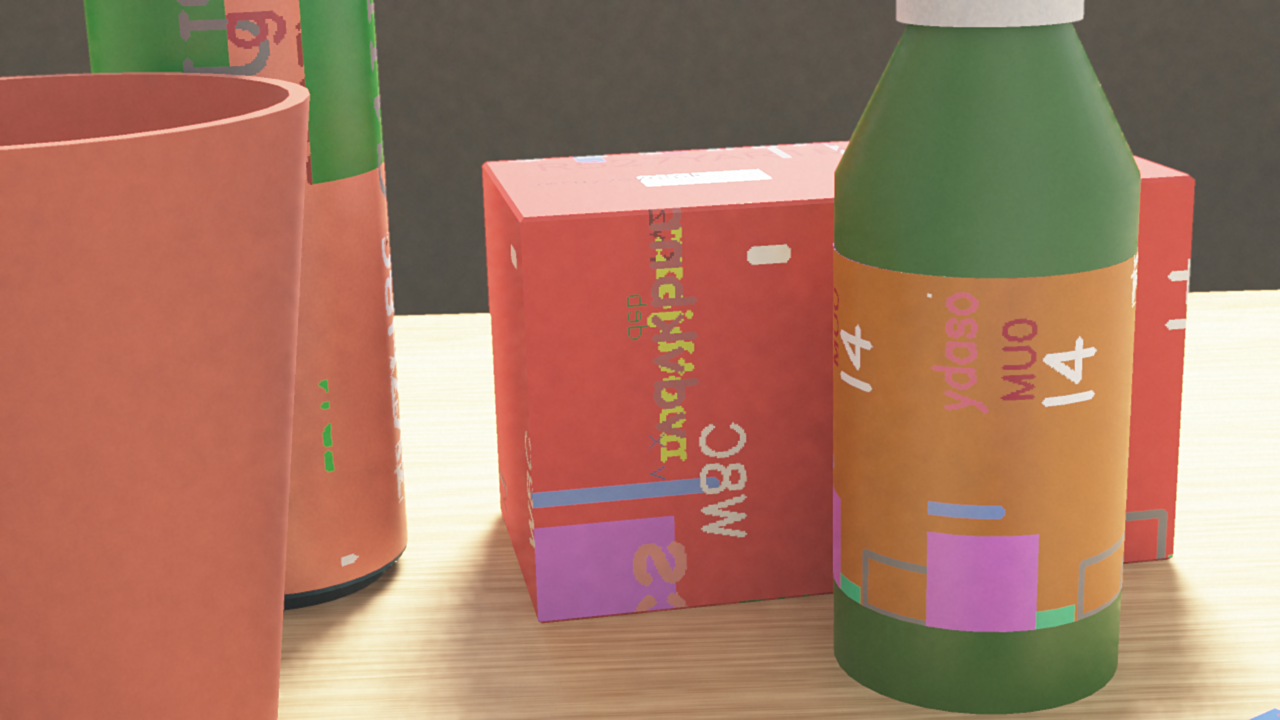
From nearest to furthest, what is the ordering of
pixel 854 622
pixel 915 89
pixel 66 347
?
pixel 66 347
pixel 915 89
pixel 854 622

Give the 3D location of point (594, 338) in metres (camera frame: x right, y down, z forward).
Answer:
(-0.008, -0.004, 0.331)

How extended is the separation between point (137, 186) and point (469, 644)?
125 mm

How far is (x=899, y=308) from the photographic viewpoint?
29.1 cm

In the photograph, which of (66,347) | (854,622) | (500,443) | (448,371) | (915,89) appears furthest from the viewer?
(448,371)

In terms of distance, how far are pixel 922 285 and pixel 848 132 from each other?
1.657ft

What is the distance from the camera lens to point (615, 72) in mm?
775

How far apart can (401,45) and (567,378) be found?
46.8cm

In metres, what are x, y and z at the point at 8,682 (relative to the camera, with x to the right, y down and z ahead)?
(-0.091, 0.047, 0.263)

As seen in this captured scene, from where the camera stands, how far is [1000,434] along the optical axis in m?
0.29

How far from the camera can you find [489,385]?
0.50m

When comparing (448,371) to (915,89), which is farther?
(448,371)

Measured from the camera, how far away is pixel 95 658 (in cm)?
26.5

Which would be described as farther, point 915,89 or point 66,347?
point 915,89

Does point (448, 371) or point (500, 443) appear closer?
point (500, 443)

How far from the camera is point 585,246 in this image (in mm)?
326

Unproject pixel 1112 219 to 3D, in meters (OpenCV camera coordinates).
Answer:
(0.075, -0.022, 0.287)

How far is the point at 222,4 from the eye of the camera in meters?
0.32

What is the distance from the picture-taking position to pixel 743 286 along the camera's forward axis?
1.094 ft

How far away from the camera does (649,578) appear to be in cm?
34.5

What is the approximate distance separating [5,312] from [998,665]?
6.51 inches

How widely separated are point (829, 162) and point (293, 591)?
0.448 ft
